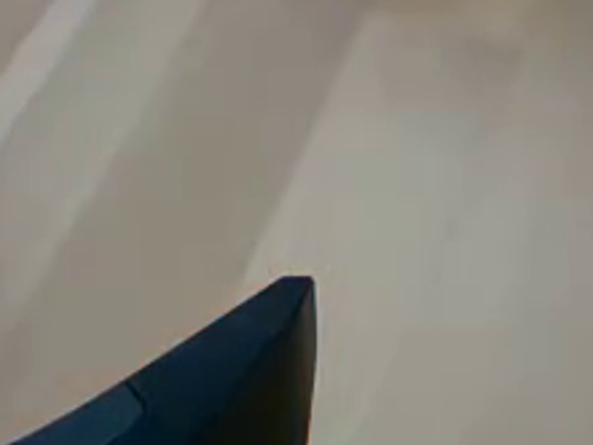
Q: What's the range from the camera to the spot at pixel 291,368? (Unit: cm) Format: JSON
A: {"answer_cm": 9.3}
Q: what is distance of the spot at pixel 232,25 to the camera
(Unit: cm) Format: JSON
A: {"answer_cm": 26.1}
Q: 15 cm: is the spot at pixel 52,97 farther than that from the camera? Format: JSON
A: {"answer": true}
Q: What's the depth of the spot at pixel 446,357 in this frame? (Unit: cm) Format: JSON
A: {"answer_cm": 20.7}
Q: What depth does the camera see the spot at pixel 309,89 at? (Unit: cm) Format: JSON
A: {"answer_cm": 24.7}
